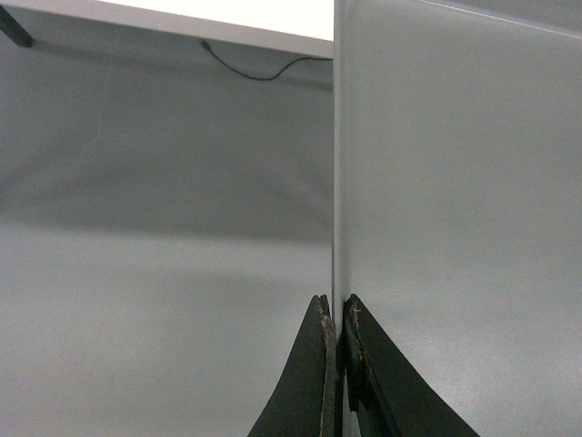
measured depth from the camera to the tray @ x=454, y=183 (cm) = 12.9
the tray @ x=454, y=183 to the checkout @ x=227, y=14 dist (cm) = 27.2
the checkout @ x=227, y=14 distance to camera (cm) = 31.2
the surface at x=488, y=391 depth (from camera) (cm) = 11.2
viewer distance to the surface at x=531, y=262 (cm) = 13.0
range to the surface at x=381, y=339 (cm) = 7.9
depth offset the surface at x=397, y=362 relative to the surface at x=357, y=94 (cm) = -6.8
